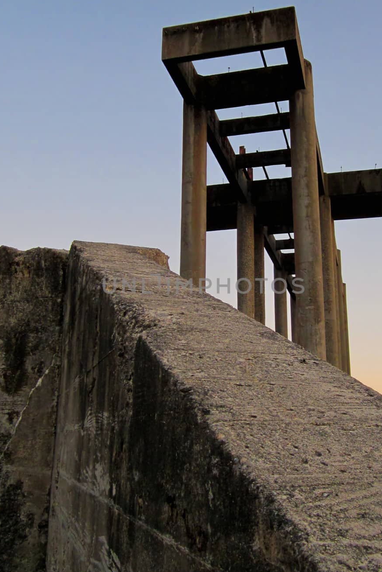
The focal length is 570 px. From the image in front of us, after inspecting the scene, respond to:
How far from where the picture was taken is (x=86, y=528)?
7.96 feet

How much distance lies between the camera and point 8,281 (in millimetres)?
3546

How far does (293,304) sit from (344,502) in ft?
91.7

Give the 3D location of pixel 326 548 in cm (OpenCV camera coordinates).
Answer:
(27, 52, 113)

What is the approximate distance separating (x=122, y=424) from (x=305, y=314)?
35.6 feet

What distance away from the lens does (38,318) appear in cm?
354

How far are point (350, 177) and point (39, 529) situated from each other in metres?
15.1

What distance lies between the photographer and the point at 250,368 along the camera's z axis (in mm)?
2033

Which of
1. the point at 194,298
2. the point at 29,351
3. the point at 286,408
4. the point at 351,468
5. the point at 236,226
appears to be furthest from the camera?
the point at 236,226

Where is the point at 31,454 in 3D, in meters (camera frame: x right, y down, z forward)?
(-0.94, 0.99, 3.37)

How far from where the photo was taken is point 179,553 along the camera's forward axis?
1.57 metres

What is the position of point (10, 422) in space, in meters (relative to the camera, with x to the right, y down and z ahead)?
(-1.07, 0.81, 3.37)

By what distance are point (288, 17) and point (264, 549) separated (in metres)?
11.9

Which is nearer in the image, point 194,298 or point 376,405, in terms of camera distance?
point 376,405

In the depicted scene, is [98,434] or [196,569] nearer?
[196,569]

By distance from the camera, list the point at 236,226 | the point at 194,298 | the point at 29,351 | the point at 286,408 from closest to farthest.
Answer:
the point at 286,408 < the point at 194,298 < the point at 29,351 < the point at 236,226

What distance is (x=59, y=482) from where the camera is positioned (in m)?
3.11

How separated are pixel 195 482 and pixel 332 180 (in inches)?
637

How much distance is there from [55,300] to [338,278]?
74.1 feet

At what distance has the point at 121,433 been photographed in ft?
6.92

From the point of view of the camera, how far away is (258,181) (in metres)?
17.1

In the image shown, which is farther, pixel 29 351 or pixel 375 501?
pixel 29 351

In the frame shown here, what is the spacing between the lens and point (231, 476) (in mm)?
1397
